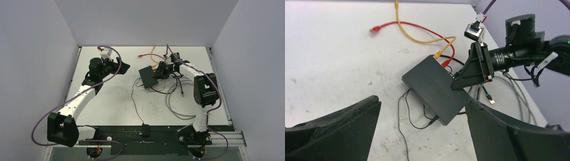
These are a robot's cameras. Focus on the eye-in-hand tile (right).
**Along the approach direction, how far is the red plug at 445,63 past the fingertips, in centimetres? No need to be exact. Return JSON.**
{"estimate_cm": 25}

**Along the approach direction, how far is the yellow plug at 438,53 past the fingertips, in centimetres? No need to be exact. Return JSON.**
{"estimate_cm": 26}

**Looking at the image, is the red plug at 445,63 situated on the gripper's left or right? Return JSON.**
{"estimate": "right"}

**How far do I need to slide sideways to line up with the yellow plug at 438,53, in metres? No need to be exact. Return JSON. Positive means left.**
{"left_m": -0.04}

